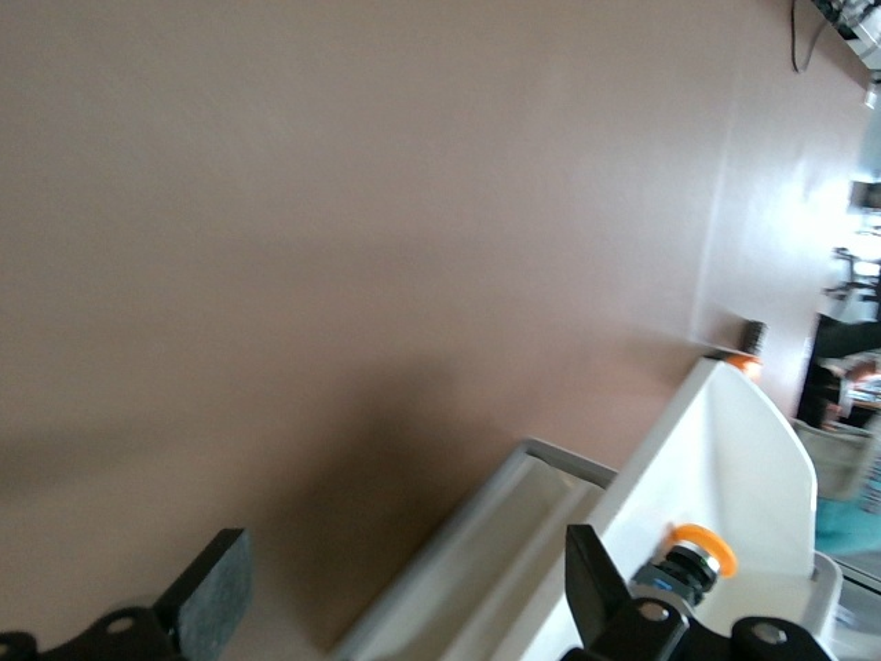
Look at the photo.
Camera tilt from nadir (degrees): 46 deg
